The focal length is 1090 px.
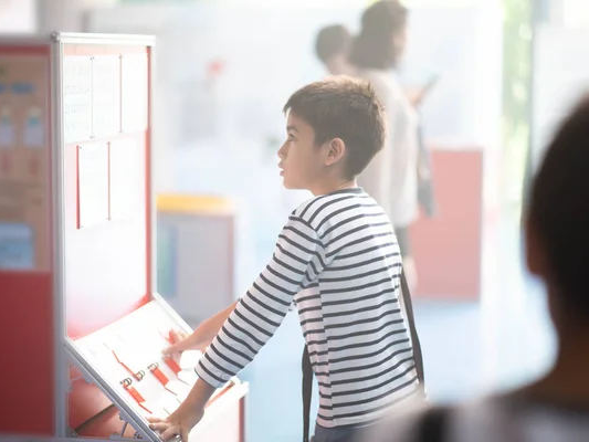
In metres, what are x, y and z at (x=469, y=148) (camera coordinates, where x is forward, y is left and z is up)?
(6.68, -1.07, 0.44)

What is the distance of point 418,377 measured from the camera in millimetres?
2141

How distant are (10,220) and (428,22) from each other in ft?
15.0

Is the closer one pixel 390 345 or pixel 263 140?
pixel 390 345

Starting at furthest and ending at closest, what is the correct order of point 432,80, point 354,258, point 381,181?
point 432,80 > point 381,181 > point 354,258

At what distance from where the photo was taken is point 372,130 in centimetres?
224

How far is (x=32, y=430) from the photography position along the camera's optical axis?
2.37 meters

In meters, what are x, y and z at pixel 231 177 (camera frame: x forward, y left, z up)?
(7.07, 0.41, 0.28)

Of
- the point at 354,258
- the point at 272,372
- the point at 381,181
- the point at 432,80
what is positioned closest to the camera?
the point at 354,258

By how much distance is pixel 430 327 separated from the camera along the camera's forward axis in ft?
19.6

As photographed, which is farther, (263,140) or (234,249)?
(263,140)

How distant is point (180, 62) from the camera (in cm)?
702

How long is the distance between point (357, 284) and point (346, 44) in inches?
96.3

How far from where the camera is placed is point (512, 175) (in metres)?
8.02

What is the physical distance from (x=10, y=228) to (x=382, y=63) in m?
2.21

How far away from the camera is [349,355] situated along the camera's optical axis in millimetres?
2058

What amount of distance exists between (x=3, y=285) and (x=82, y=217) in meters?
0.23

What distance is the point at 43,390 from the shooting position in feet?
7.74

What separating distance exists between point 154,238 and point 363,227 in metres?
0.85

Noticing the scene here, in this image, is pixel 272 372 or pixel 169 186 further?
pixel 169 186

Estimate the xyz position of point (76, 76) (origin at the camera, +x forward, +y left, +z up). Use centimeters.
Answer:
(233, 47, 31)

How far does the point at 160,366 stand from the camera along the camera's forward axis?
2552 mm

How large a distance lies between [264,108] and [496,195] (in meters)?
1.85
